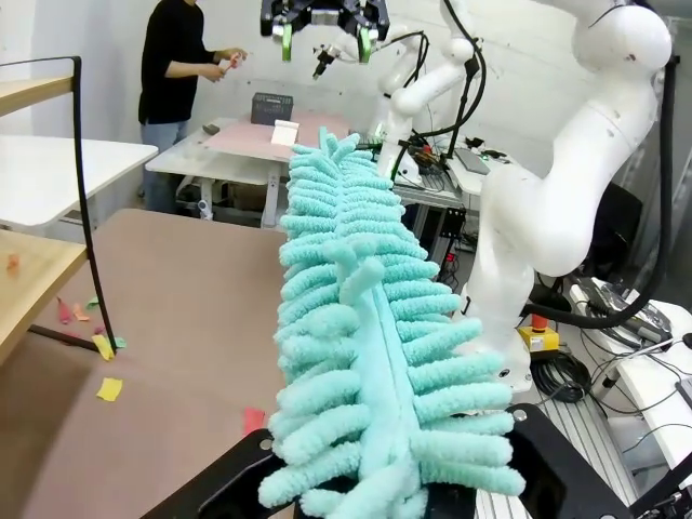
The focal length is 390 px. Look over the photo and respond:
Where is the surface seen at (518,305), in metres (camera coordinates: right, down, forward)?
(0.273, 0.044, 0.609)

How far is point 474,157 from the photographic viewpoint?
2209 millimetres

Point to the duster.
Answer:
(357, 325)

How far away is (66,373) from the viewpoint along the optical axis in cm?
38.6

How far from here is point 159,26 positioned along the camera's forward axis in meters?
1.403

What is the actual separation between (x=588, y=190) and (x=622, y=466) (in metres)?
0.516

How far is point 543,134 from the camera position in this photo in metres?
3.020

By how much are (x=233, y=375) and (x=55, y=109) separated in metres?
1.768

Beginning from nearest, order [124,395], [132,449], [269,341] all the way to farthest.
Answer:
1. [132,449]
2. [124,395]
3. [269,341]

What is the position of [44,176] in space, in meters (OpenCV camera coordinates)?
(-0.849, -0.280, 0.805)

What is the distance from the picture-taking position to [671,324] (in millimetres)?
848

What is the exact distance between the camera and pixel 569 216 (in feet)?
1.516

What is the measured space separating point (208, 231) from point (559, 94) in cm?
330.1

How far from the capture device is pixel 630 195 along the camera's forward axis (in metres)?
2.026

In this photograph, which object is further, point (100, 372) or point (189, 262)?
point (189, 262)

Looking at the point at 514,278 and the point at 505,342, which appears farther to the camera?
the point at 505,342

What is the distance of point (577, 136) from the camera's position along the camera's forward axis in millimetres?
458

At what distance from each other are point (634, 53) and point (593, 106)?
0.108 m
